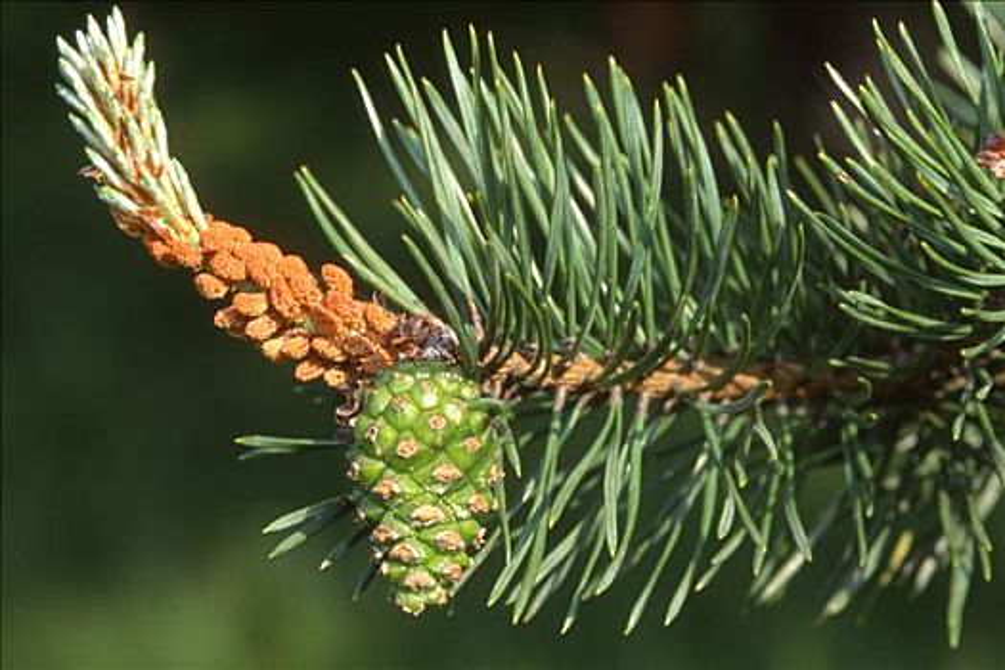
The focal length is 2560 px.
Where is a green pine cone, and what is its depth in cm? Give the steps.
Position in the image: (424, 477)
Edge pixels: (424, 362), (424, 609)
Size in pixels = 609 - 362 = 247 px
Physical size: about 3.4 cm
Distance = focal length * physical size / size in pixels = 2560 * 3.4 / 247 = 35.2 cm
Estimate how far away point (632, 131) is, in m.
0.38
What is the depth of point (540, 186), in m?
0.39
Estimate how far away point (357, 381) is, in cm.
36.0
